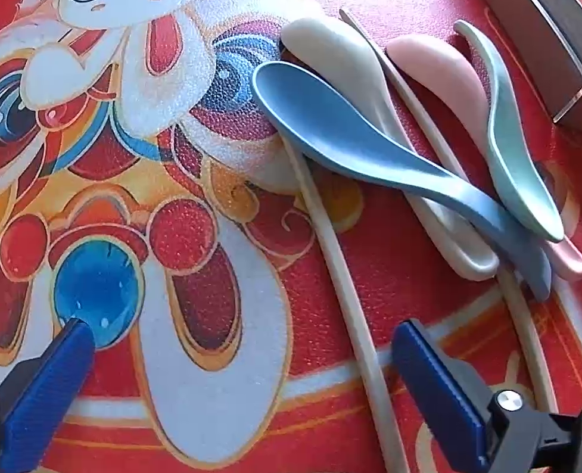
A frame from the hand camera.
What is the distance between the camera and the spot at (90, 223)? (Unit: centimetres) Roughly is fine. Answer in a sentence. The camera sees the spot at (90, 223) at a depth of 12 cm.
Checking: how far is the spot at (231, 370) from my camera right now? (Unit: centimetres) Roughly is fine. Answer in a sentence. The range from the camera to the spot at (231, 370) is 11 cm.
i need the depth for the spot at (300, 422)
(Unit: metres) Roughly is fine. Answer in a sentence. The spot at (300, 422) has a depth from the camera of 0.11 m.
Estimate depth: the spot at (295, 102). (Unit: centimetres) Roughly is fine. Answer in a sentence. In this image, the depth of the spot at (295, 102) is roughly 13 cm.
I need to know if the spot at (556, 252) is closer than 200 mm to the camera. yes
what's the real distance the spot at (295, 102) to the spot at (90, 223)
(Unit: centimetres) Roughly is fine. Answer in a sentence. In the real scene, the spot at (295, 102) and the spot at (90, 223) are separated by 9 cm, point to point.
